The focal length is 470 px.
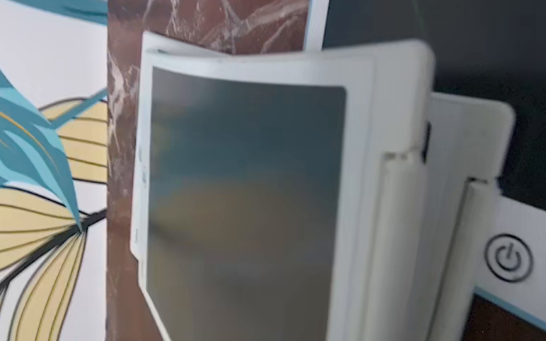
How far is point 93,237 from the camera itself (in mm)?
449

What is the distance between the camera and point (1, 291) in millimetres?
404

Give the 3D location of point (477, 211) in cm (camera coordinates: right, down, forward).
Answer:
(5.8, 1.1, 14.8)

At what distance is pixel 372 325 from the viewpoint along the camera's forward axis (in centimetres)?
10.2

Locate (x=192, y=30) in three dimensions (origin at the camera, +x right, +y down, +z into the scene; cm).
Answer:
(-5.0, -7.9, 28.1)

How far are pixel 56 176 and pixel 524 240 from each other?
1.264 ft

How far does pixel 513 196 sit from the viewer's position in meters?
0.144

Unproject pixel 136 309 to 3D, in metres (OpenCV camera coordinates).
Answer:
(-0.110, 0.104, 0.371)

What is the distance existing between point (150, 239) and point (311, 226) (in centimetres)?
19.2

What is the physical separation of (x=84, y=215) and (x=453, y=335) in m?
0.368

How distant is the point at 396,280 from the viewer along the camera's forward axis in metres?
0.101

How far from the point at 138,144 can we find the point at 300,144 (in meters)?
0.235

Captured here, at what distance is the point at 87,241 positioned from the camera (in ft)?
1.463

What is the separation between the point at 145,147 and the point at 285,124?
199 mm

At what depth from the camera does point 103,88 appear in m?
0.431

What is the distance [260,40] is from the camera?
0.231 meters

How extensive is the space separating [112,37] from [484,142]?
1.039 feet

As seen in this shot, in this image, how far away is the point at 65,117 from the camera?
1.357ft
